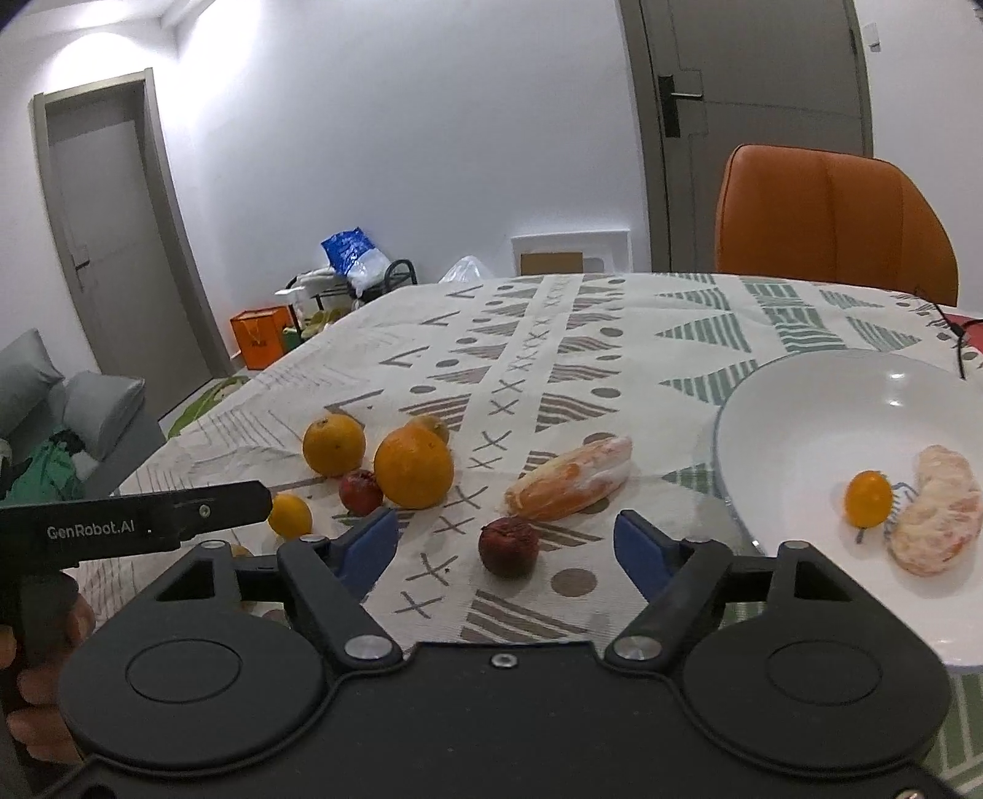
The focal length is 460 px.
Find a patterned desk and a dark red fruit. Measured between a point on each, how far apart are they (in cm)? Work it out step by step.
Patterned desk: pixel (553, 344), depth ≈ 35.8 cm
Dark red fruit: pixel (509, 546), depth ≈ 18.2 cm
Difference in the image plane ≈ 11.2 cm
Depth difference = 35.8 − 18.2 = 17.6 cm
Distance = √(difference in the image plane² + depth difference²) = √(11.2² + 17.6²) = 20.9 cm
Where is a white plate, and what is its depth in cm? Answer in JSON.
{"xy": [793, 424], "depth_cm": 20.5}
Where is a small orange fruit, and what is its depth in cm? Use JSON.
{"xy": [867, 498], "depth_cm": 14.9}
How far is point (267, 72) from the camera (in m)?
1.552
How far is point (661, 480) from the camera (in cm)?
21.8
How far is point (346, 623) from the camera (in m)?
0.061
